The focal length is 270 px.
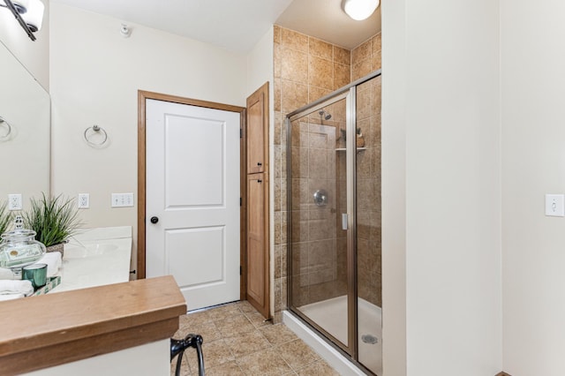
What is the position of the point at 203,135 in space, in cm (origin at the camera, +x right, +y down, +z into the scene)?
(-79, -52, 267)

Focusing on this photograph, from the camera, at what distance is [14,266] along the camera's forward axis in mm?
1018

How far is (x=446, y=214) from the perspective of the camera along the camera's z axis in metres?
1.29

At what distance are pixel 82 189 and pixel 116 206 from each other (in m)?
0.27

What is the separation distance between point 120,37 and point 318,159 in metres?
2.02

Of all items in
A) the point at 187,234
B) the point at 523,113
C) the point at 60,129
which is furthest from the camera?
the point at 187,234

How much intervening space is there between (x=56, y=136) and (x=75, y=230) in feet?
2.49

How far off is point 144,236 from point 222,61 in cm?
189

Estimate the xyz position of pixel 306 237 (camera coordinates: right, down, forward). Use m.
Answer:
(0.21, 0.44, 2.34)

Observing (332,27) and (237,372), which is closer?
(237,372)

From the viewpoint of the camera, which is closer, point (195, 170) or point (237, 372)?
point (237, 372)

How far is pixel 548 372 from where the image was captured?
1.40 m

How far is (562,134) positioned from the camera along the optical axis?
1342mm

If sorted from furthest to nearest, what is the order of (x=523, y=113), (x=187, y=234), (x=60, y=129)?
(x=187, y=234)
(x=60, y=129)
(x=523, y=113)

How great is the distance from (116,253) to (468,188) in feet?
7.08

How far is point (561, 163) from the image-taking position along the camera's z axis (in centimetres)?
135

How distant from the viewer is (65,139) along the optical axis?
2.13 meters

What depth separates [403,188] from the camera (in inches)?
44.8

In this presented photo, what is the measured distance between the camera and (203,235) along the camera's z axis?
8.76ft

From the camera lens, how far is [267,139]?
8.05 feet

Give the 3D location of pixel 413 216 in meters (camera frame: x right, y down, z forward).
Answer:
(0.56, 0.12, 1.15)

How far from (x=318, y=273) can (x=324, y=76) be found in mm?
1881

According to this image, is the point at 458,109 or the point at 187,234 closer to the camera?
the point at 458,109
